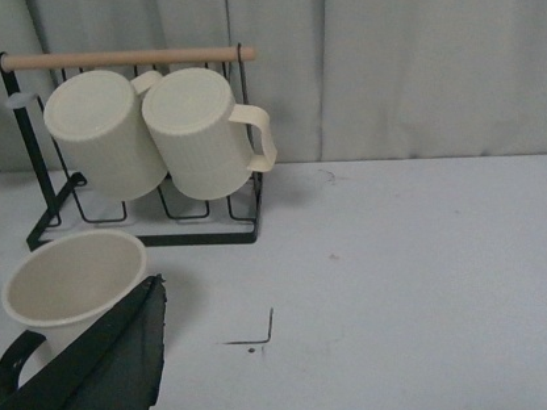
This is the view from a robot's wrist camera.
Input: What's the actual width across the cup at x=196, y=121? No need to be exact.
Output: 9 cm.
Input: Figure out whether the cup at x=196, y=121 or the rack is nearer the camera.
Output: The cup.
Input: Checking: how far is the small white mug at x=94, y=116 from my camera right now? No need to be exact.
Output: 41 cm.
